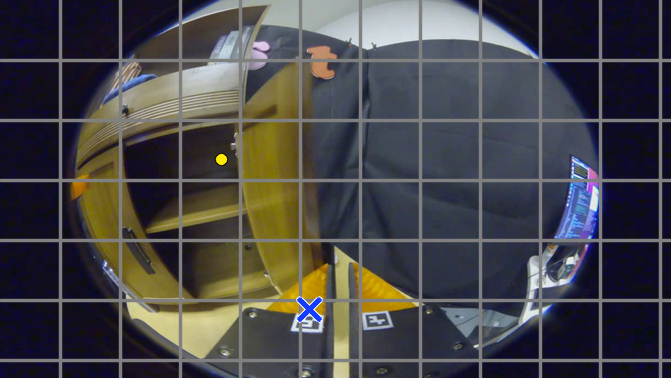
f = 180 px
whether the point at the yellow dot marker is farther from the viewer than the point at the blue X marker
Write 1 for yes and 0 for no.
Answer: 1
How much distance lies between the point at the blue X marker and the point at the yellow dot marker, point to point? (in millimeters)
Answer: 691mm
